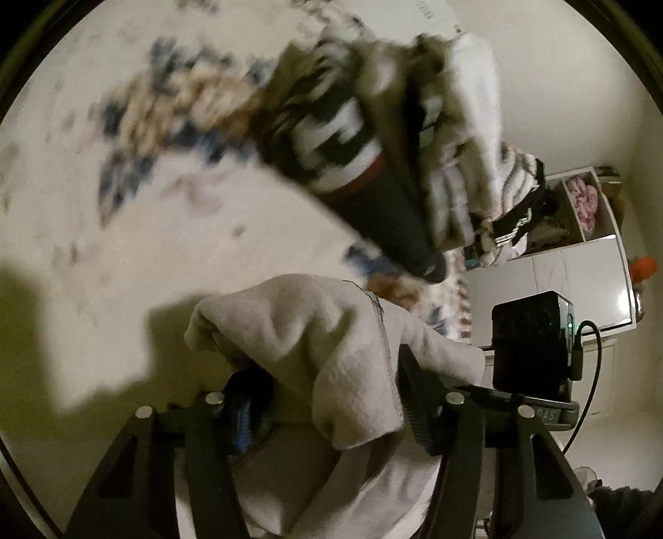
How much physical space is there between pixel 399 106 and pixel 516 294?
2.28m

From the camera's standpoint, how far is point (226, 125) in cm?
14.7

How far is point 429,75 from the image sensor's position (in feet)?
0.43

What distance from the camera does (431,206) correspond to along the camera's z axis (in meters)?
0.23

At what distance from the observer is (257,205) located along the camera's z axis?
0.16 m

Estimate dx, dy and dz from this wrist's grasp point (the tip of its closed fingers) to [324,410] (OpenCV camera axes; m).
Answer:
(-0.003, 0.009, -0.053)

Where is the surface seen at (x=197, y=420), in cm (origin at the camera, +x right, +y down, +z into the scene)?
(-4.2, 4.3, 6.2)

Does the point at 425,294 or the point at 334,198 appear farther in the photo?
the point at 425,294

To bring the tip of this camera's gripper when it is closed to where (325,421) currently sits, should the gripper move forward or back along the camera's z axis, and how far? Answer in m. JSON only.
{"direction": "back", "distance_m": 0.051}

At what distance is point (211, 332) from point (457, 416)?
0.313 feet

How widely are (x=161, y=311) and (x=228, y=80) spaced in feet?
0.63

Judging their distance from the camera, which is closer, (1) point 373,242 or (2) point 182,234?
(2) point 182,234

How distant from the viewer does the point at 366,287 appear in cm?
23.5

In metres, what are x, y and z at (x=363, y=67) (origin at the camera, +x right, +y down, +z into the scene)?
(0.022, -0.152, 0.133)

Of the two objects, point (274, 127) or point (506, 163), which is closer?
point (274, 127)

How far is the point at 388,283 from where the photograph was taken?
10.45 inches

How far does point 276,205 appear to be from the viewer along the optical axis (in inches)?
6.85

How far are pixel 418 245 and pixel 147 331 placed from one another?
256 millimetres

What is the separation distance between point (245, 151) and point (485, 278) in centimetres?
240.4

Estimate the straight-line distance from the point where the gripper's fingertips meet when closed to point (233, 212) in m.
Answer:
0.10

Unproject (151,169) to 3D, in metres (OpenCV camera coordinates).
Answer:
(-0.102, -0.063, 0.106)

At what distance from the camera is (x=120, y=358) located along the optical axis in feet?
0.28

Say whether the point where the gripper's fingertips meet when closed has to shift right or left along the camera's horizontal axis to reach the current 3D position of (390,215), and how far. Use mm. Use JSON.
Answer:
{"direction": "right", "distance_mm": 52}

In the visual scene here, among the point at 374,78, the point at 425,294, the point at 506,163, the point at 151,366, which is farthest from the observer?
the point at 506,163

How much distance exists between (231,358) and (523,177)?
1.75 metres

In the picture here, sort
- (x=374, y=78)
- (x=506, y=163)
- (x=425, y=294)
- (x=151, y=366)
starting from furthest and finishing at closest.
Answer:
(x=506, y=163) > (x=425, y=294) > (x=374, y=78) > (x=151, y=366)

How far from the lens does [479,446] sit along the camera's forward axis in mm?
49
